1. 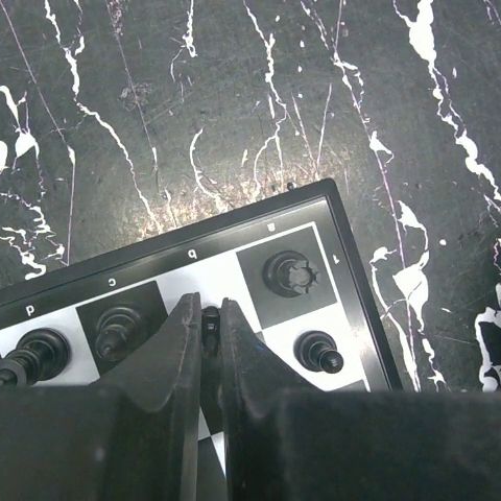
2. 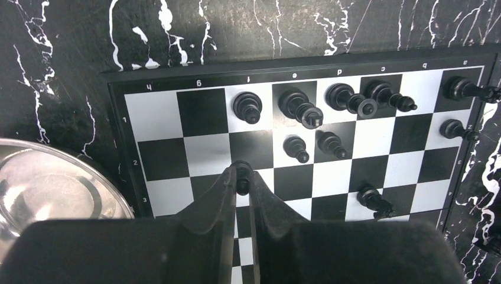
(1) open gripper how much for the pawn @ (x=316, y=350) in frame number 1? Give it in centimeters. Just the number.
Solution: 1.6
